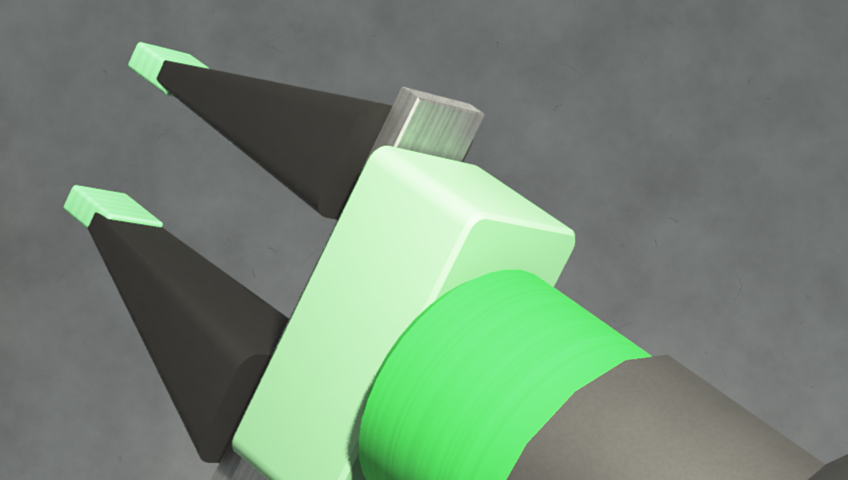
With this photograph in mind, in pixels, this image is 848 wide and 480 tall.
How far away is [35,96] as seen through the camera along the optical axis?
1.69m

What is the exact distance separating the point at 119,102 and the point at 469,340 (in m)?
1.27

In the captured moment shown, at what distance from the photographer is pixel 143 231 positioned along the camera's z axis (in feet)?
1.76

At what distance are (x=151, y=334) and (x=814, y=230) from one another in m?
1.20

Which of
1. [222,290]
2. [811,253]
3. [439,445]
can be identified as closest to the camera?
[439,445]

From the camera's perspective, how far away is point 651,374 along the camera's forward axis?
17.13 inches

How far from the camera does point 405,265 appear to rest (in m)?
0.46

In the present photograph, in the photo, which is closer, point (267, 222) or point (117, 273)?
point (117, 273)

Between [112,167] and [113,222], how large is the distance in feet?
3.78

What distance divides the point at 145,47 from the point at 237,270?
1120 millimetres

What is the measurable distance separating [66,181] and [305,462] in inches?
48.12

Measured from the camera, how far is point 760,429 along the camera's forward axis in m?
0.43

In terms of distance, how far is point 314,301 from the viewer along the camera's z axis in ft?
1.57

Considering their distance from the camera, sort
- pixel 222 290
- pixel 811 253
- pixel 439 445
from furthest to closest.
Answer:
pixel 811 253, pixel 222 290, pixel 439 445

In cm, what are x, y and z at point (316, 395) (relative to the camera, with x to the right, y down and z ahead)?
(-2.3, 3.3, 47.5)

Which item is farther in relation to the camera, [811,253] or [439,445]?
[811,253]

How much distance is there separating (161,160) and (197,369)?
1.19 m

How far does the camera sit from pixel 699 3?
1.71m

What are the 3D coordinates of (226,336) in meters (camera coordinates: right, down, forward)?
(-0.043, 0.021, 0.496)

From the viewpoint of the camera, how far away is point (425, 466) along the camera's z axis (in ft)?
1.46

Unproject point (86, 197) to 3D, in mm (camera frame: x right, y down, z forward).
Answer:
(-81, -10, 539)

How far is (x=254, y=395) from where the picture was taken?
485mm
